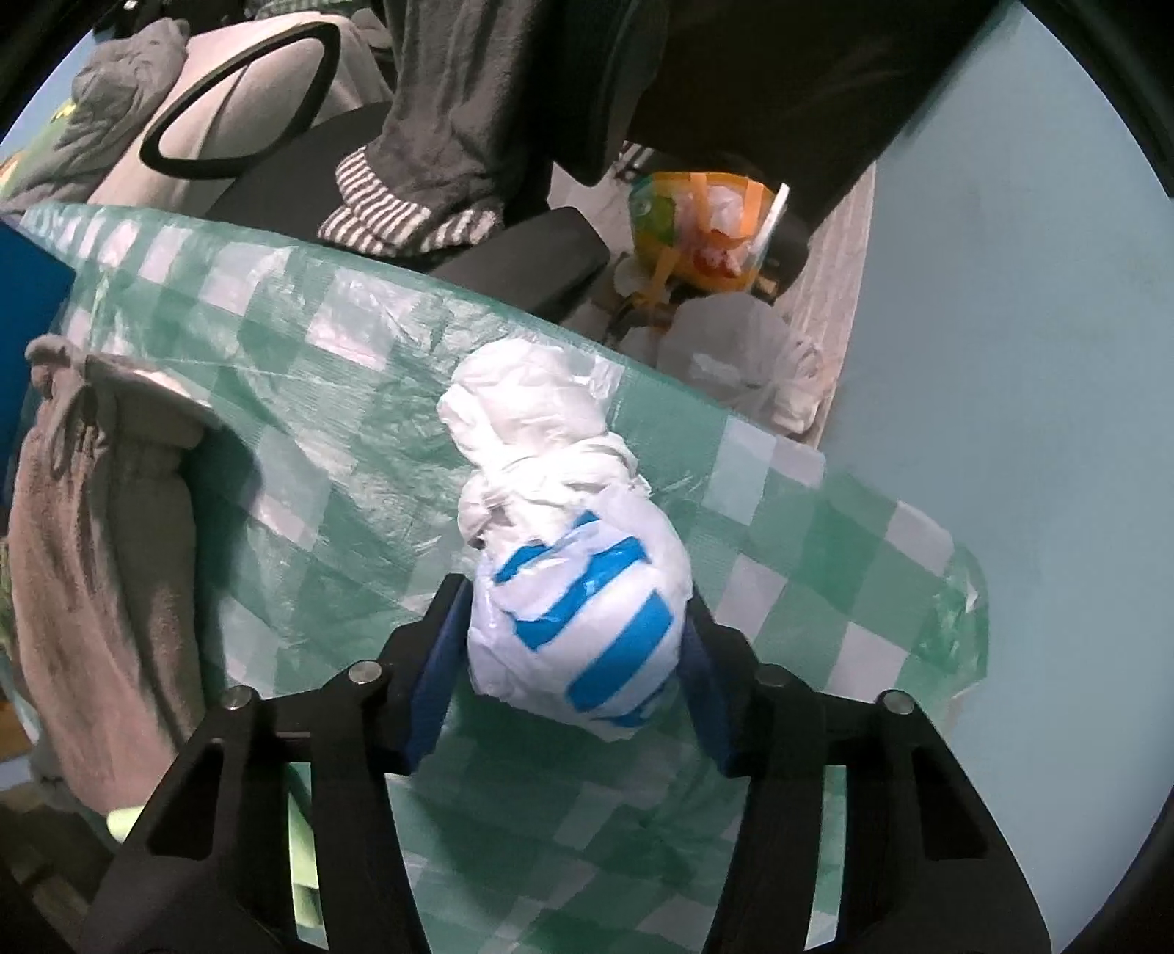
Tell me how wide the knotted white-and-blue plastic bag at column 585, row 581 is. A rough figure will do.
around 0.04 m
